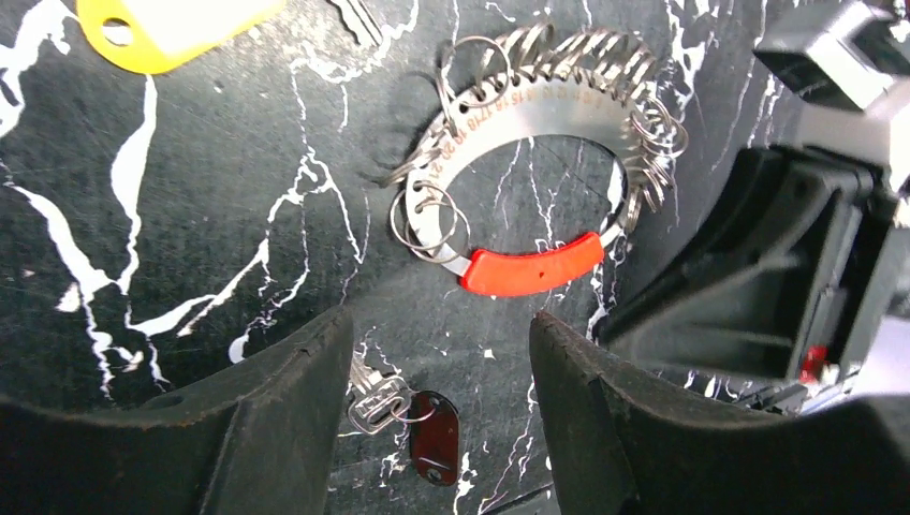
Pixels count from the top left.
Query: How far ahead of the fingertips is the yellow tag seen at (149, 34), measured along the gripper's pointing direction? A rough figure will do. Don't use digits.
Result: three centimetres
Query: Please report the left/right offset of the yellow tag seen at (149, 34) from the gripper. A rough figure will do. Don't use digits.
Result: left by seven centimetres
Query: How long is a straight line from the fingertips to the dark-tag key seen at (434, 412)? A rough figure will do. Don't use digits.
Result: six centimetres
